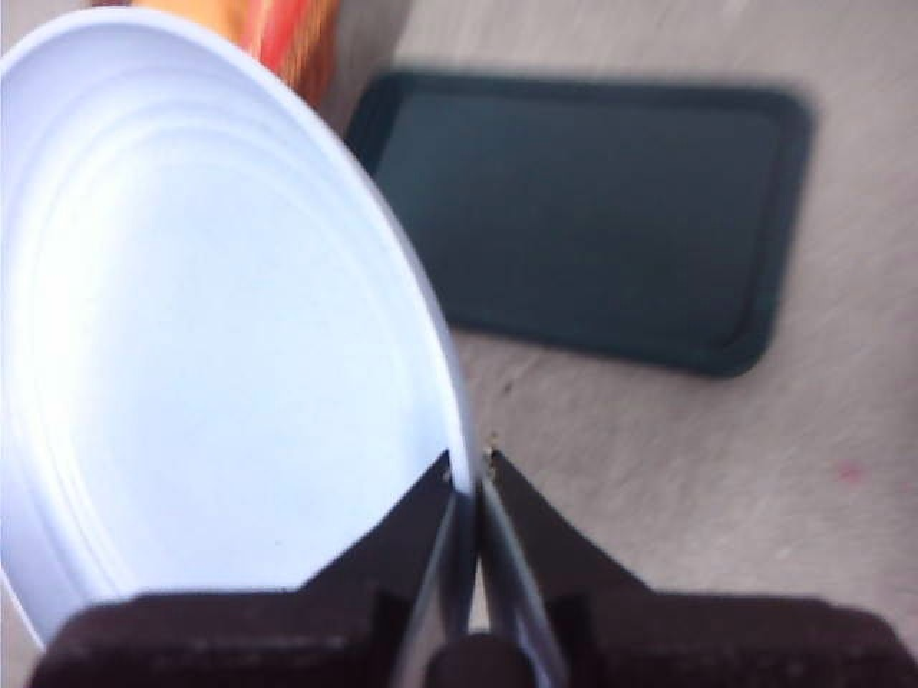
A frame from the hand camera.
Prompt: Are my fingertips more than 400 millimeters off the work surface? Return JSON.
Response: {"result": false}

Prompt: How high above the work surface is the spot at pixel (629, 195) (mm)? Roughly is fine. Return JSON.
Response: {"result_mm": 0}

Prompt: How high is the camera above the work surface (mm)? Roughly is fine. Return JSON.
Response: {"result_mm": 323}

